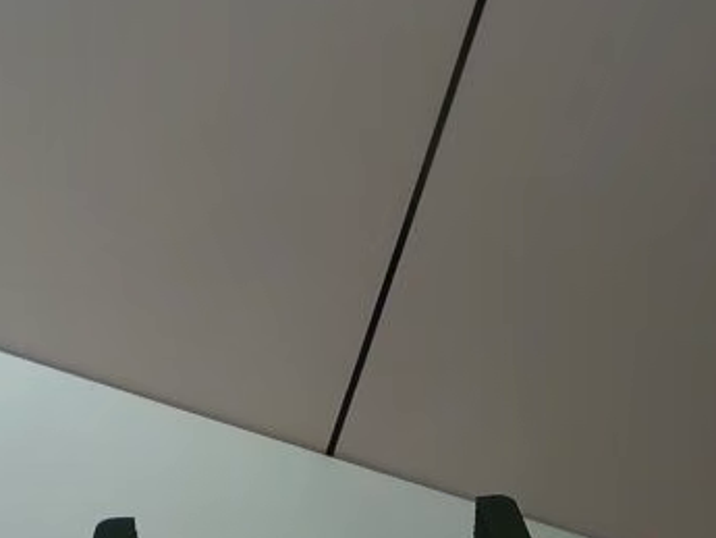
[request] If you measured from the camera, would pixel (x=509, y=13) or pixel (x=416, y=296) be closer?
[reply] Pixel (x=509, y=13) is nearer.
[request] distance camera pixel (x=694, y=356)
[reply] Close to 0.435 meters.
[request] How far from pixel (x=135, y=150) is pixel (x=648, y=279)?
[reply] Approximately 0.269 meters.
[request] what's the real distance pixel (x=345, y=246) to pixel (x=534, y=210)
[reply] It's about 0.097 meters.
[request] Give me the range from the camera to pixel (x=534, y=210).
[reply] Estimated at 0.412 meters.
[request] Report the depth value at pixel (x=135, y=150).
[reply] Approximately 0.422 meters.
